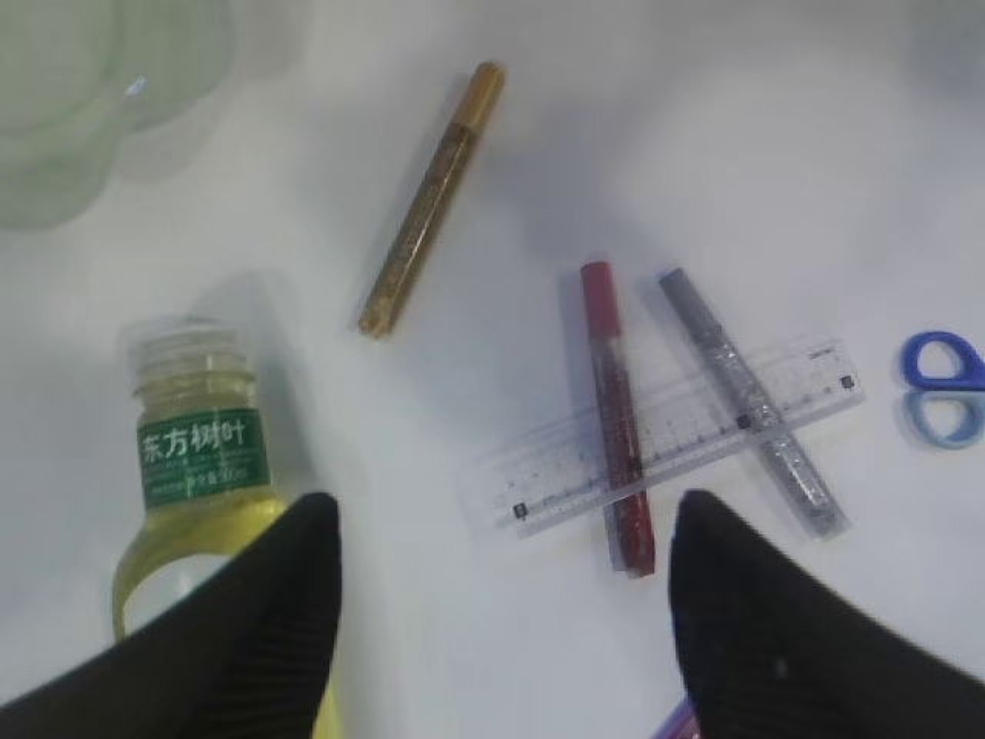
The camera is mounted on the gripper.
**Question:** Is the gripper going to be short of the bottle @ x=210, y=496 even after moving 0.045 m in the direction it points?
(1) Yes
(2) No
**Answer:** 1

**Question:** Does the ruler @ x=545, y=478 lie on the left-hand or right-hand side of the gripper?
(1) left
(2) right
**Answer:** 2

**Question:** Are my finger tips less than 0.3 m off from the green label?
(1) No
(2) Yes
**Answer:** 2

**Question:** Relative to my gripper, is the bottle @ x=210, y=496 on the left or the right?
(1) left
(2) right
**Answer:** 1

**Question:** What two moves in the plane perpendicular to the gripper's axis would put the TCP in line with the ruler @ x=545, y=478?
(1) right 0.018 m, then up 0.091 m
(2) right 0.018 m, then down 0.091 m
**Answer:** 2

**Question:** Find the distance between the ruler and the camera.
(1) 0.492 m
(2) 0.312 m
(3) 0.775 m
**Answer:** 2

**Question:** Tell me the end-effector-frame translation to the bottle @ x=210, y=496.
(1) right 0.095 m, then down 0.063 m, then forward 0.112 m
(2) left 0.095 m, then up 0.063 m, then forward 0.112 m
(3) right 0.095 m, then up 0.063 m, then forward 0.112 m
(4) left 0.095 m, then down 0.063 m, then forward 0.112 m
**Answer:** 4

